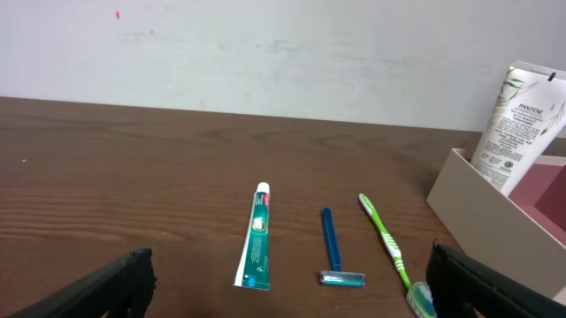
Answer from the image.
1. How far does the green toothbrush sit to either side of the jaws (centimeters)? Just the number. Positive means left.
-12.5
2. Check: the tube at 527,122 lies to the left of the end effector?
No
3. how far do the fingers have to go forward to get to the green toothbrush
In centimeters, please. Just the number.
11.1
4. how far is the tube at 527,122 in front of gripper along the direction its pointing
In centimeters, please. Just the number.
21.5
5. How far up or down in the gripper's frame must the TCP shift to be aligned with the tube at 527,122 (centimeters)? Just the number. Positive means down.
2.4
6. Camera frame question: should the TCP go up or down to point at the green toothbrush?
down
